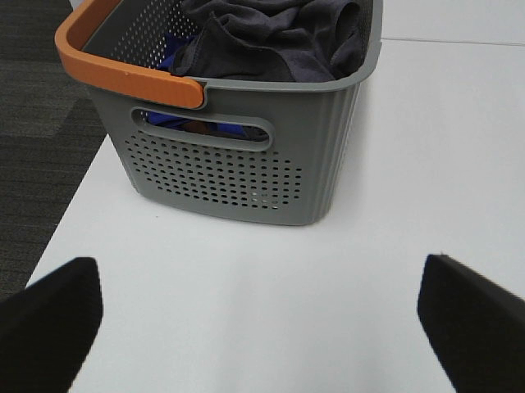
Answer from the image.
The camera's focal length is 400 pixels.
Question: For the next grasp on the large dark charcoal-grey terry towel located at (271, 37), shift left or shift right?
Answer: right

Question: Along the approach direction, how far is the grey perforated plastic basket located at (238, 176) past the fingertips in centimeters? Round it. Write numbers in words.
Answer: twenty-five centimetres

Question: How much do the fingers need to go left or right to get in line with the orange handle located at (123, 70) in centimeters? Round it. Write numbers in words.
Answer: left by ten centimetres

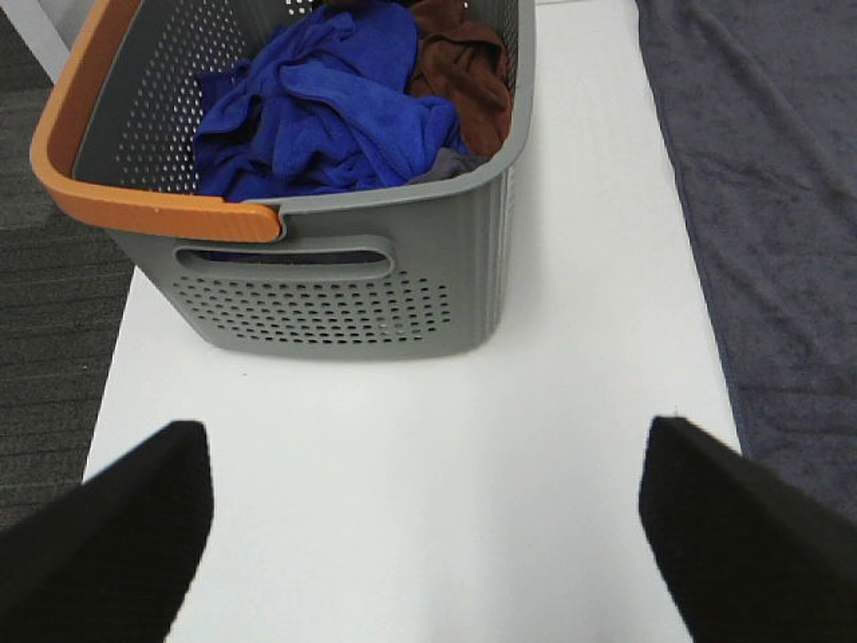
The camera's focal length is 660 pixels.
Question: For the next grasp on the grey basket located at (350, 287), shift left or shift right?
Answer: left

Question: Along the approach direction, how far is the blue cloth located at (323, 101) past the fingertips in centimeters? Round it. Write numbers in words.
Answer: forty centimetres

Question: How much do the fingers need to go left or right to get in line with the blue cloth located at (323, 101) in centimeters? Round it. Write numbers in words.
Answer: left by seven centimetres

